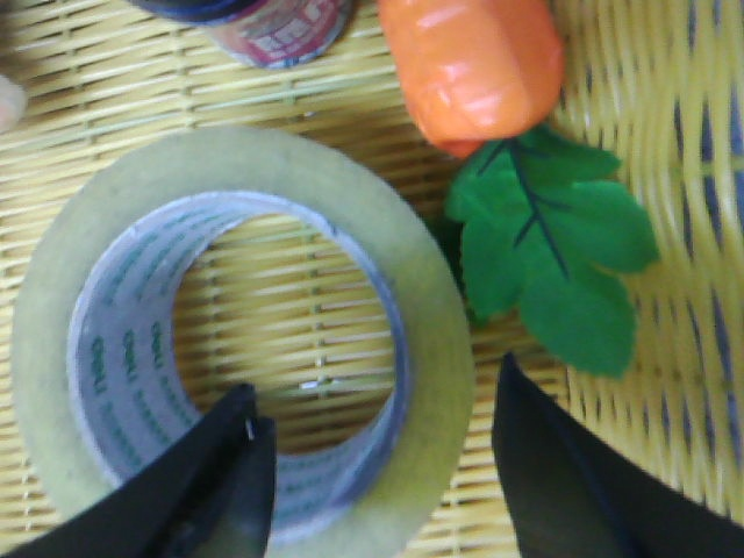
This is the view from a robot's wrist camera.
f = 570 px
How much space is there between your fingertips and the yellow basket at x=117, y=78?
about 0.14 metres
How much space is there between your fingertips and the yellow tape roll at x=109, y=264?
about 0.07 metres
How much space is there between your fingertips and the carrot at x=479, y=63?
about 0.09 metres
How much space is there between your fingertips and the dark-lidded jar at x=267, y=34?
about 0.10 metres
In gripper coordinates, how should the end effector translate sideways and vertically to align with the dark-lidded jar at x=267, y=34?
left by 0.03 metres, up by 0.07 metres
